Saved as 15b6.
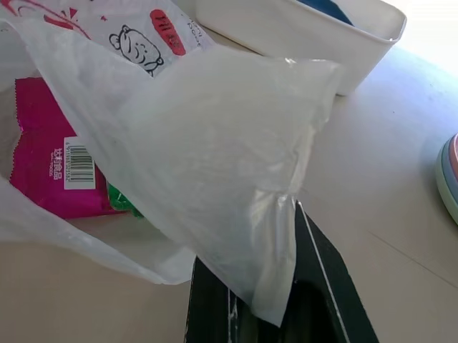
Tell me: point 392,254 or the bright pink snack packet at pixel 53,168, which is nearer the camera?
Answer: bright pink snack packet at pixel 53,168
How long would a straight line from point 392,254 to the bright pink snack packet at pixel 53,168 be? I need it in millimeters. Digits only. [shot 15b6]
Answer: 277
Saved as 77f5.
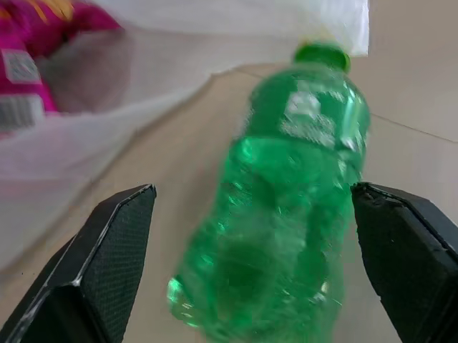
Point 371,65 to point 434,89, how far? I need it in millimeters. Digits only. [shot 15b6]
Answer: 195
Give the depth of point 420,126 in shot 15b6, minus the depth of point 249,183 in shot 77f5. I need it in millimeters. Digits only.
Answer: 257
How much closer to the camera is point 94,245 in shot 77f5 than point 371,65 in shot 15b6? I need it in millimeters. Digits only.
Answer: 247
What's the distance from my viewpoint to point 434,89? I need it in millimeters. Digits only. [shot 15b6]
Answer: 425
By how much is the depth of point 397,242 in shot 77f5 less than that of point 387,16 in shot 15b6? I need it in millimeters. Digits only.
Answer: 264
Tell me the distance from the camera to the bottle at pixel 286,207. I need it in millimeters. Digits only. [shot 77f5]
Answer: 100
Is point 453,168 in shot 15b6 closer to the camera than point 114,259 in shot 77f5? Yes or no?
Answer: no
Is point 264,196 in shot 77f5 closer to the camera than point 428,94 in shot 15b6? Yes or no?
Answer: yes
